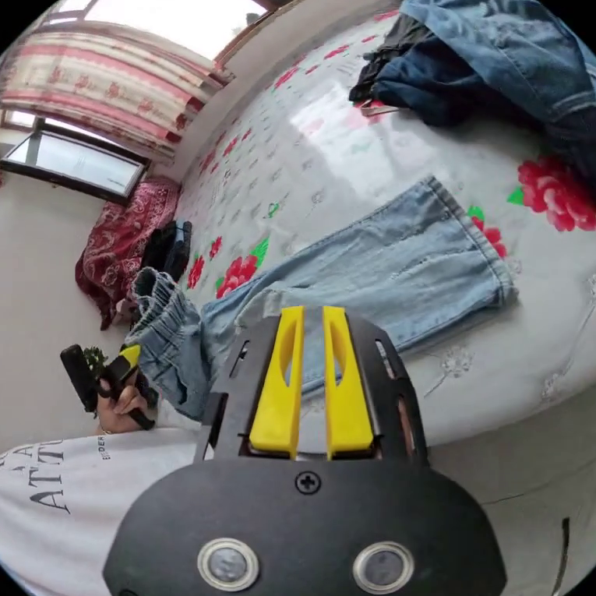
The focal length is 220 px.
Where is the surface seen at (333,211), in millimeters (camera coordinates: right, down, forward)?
(70, -171, 412)

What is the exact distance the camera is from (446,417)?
0.622ft

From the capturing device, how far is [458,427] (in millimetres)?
177

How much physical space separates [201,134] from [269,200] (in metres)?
1.80

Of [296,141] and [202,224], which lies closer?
[296,141]

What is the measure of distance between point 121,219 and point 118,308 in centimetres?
80.5

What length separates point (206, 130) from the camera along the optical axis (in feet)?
5.23

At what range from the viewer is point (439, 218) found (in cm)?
26.2

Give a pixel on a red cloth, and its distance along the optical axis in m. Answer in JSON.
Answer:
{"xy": [128, 236], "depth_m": 1.511}

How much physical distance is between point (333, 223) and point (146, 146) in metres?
2.17

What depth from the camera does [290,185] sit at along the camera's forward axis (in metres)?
0.55

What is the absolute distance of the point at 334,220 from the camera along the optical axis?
15.86 inches

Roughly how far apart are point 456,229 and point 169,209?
2219 mm

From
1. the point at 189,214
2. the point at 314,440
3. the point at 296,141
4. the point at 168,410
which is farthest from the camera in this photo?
the point at 189,214

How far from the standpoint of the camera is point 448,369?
20.8 cm

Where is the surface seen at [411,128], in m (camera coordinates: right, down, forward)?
(0.224, -0.343, 0.330)

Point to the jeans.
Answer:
(392,267)

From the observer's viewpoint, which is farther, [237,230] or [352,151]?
[237,230]

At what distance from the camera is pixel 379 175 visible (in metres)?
0.36
